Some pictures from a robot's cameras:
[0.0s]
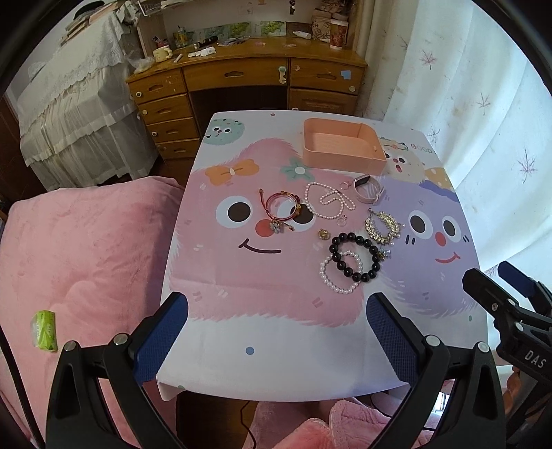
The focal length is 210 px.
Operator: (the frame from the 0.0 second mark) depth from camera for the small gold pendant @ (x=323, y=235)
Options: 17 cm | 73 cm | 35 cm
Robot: 35 cm
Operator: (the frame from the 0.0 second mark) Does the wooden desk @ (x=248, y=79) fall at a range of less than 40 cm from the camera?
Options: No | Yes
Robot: No
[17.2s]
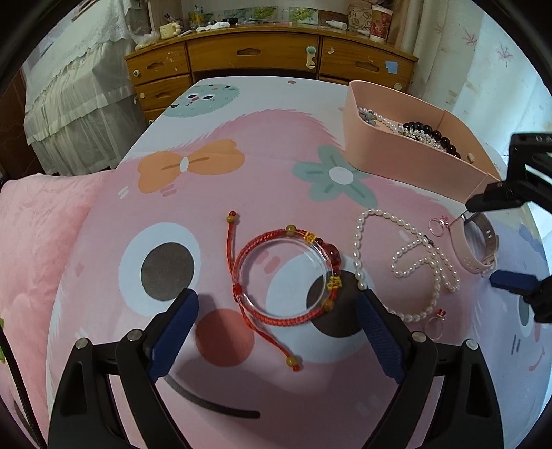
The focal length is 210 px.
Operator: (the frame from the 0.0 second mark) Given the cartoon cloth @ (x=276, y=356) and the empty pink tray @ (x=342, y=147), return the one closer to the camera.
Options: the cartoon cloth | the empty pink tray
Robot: the cartoon cloth
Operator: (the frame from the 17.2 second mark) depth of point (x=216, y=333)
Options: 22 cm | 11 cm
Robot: 11 cm
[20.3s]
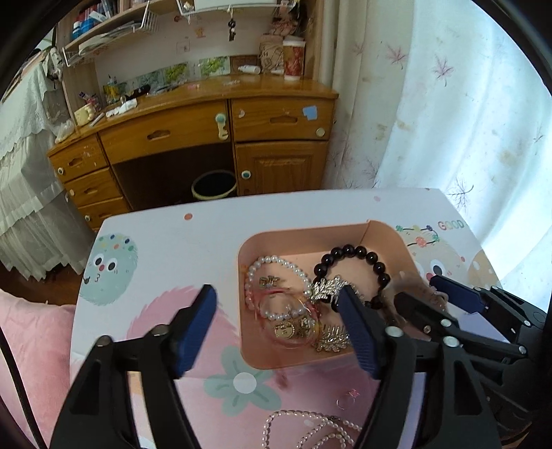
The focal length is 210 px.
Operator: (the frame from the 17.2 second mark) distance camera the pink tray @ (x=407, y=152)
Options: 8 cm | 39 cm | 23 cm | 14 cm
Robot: 14 cm
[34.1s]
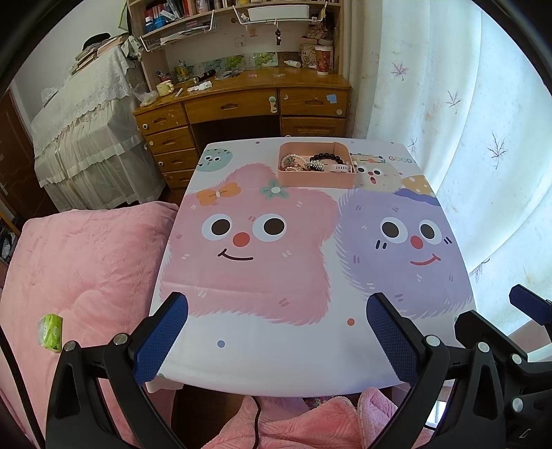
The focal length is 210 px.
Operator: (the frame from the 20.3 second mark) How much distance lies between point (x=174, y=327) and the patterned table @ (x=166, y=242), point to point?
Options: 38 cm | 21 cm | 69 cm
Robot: 21 cm
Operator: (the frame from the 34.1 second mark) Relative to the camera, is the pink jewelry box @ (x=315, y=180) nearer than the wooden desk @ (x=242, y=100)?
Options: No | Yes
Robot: Yes
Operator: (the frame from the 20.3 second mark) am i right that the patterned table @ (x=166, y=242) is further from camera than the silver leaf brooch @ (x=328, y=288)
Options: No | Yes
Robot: Yes
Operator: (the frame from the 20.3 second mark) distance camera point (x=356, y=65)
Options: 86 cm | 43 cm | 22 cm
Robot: 43 cm
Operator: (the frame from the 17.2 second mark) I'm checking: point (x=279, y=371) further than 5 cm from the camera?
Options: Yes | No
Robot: Yes
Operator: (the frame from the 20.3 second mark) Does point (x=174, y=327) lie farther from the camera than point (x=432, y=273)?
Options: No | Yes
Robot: No
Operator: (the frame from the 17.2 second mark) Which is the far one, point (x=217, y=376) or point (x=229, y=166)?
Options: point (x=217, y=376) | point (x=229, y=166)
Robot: point (x=229, y=166)
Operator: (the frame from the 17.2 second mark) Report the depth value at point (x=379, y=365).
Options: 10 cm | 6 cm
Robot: 10 cm
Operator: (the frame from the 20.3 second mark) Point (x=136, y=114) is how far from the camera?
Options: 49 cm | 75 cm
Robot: 49 cm
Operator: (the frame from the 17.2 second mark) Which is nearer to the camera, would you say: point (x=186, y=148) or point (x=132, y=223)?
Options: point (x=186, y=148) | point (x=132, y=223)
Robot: point (x=132, y=223)
